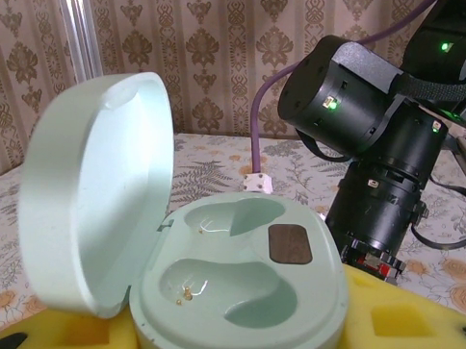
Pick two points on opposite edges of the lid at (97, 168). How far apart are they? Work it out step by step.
Real size ≈ 3.9 cm
Opposite edges: (81, 311), (108, 76)
Size in the image = sqrt((108 - 81)^2 + (311 - 76)^2) = 237 px
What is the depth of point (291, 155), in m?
0.625
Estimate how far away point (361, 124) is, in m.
0.251
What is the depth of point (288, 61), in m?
0.688
